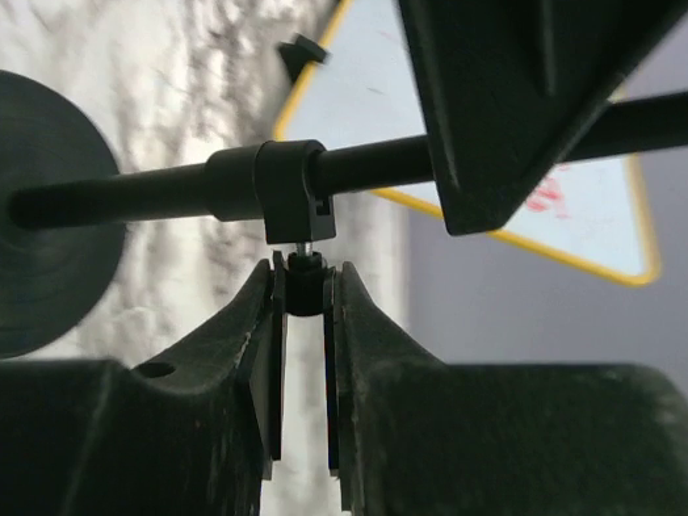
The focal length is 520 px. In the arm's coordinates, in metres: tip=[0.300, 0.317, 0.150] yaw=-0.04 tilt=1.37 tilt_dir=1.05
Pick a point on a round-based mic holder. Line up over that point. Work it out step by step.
Round-based mic holder: at (0, 289)
Going straight down, the gripper lands at: (33, 281)
Gap right in the image ≈ -0.012 m
Gap up in the image ≈ -0.003 m
Image right, in the arm's axes = (cos(yaw), sin(yaw)) = (cos(-0.04), sin(-0.04)) = (0.999, -0.040)
Image up, in the arm's axes = (-sin(yaw), cos(yaw)) = (0.040, 0.999)
Move = gap right × image right + gap up × image up = -0.012 × (0.999, -0.040) + (-0.003) × (0.040, 0.999) = (-0.012, -0.003) m
New position = tip + move = (0.300, 0.317) + (-0.012, -0.003) = (0.288, 0.314) m
Distance to move = √((-0.012)² + (-0.003)²) = 0.012 m
Lined up to begin with (within 0.02 m)? 0.012 < 0.02, so yes
